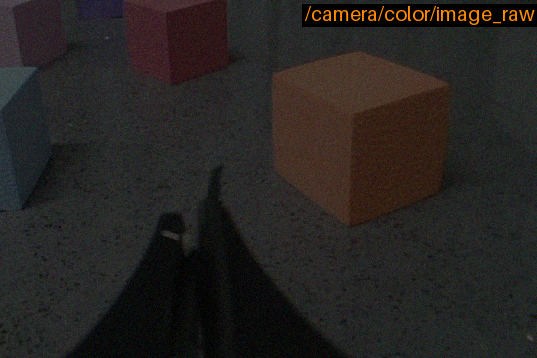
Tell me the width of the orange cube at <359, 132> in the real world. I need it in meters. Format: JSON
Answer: {"answer_m": 0.086}
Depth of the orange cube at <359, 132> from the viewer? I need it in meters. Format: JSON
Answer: {"answer_m": 0.261}
